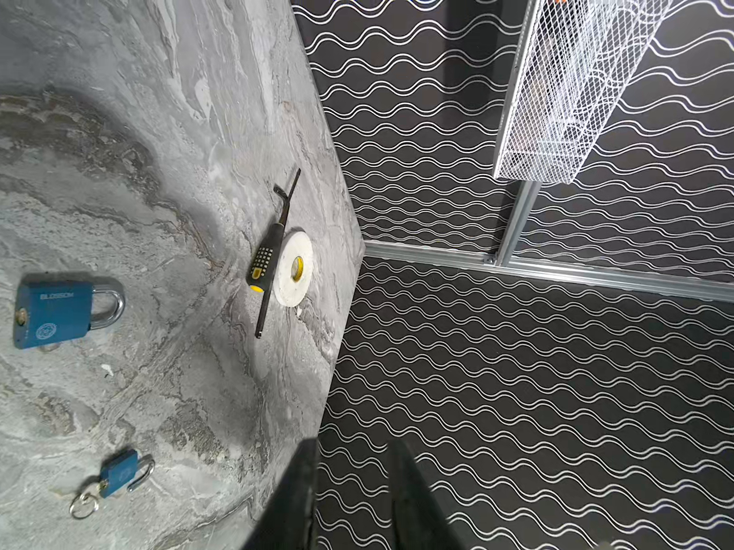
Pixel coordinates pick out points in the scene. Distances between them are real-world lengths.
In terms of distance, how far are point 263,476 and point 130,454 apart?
0.991 ft

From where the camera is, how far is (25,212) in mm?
179

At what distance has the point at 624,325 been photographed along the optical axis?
30.28 inches

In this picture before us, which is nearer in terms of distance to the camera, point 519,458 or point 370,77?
point 370,77

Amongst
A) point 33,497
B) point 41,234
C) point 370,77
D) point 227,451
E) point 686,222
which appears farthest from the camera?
point 686,222

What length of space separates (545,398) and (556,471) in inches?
5.09

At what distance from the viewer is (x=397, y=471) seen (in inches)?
3.19

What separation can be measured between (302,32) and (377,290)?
25.05 inches

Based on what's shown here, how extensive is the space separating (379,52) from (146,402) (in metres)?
0.54

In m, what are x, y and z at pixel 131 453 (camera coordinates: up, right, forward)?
(-0.146, -0.206, 0.269)

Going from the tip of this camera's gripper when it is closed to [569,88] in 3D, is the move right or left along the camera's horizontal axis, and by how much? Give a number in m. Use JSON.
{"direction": "right", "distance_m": 0.282}

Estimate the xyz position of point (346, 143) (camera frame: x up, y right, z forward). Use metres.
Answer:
(0.271, -0.046, 0.658)

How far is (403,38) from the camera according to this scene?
46.1 cm

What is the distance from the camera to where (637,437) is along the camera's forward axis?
656mm

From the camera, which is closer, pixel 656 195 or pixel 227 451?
pixel 227 451

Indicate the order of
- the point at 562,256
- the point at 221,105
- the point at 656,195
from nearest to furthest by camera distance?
the point at 221,105 < the point at 656,195 < the point at 562,256

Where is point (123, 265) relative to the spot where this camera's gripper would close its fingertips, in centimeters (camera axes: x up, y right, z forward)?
(5.3, -19.4, 14.6)

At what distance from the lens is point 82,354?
225 mm

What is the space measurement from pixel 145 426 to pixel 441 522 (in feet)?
1.07

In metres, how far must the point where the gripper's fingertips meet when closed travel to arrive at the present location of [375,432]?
0.74

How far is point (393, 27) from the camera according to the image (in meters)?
0.45

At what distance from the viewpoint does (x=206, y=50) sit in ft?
0.94

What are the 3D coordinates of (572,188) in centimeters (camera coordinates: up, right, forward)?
(16.6, 41.4, 63.2)

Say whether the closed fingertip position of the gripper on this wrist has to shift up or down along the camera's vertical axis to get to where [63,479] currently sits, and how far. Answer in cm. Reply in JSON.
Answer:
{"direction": "down", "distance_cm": 9.5}

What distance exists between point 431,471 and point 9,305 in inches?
29.18

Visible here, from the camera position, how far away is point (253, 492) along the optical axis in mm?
494

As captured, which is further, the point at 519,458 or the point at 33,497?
the point at 519,458
